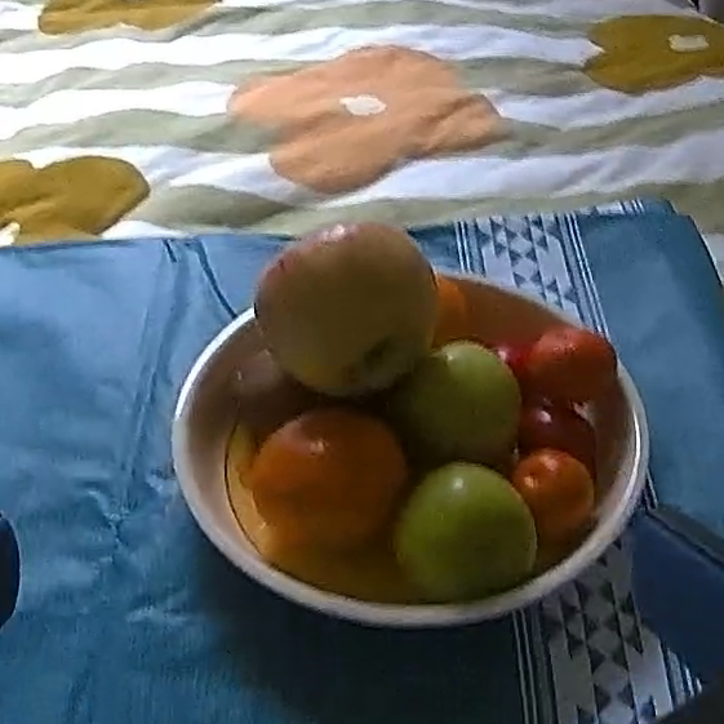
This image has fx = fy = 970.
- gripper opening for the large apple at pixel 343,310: 7 cm
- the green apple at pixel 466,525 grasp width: 5 cm
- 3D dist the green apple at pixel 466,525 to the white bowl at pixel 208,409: 14 cm
